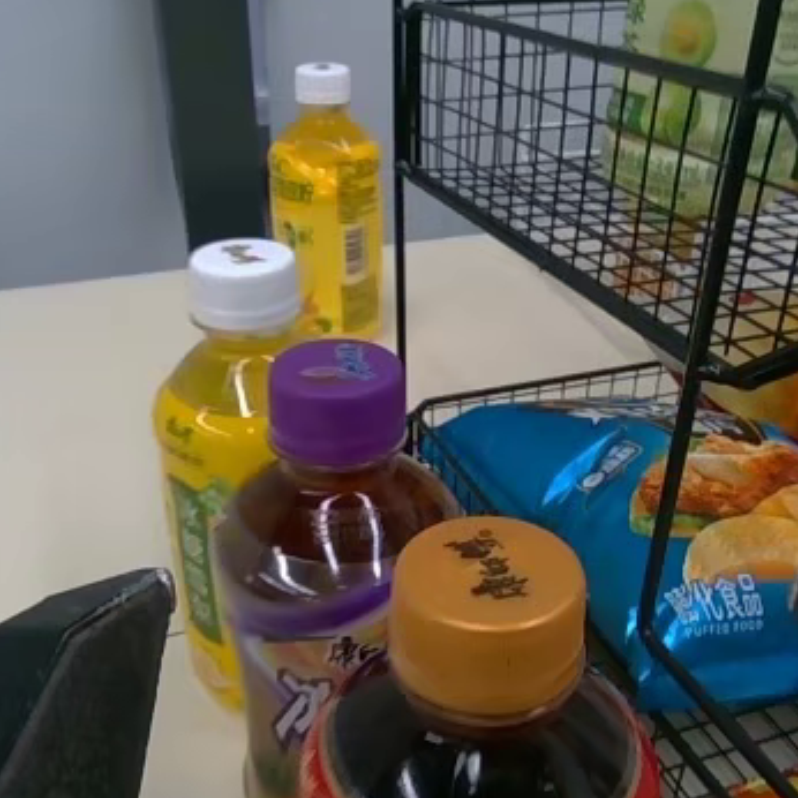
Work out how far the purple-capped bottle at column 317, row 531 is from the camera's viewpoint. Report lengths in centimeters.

Approximately 20.0 centimeters.

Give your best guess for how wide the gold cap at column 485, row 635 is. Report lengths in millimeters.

I'd put it at 30 millimeters.

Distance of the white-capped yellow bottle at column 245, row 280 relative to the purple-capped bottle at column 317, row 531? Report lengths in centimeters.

It comes to 8.0 centimeters.

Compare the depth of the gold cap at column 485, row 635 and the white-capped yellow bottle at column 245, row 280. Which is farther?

The more distant is the white-capped yellow bottle.

